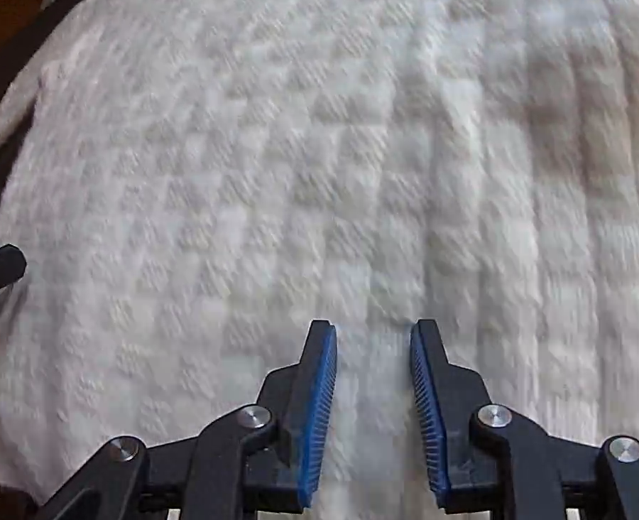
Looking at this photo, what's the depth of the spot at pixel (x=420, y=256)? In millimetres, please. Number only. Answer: 134
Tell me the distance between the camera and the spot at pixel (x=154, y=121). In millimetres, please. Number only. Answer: 218
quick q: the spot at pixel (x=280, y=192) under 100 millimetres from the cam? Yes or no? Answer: No
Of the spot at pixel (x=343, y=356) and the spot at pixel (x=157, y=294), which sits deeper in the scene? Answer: spot at pixel (x=157, y=294)
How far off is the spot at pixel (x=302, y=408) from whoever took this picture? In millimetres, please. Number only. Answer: 88
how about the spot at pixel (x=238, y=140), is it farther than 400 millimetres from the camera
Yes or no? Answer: No
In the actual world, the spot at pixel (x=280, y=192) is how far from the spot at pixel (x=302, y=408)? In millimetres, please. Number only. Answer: 96
